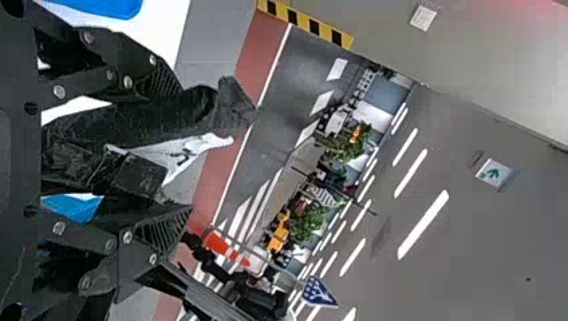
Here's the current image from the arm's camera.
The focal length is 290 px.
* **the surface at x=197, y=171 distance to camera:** 280.6 centimetres
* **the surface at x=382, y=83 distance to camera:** 1364.1 centimetres
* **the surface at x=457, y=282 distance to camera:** 274.0 centimetres
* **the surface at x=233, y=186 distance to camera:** 420.8 centimetres
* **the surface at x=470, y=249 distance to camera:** 280.9 centimetres
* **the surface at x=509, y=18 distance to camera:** 174.1 centimetres
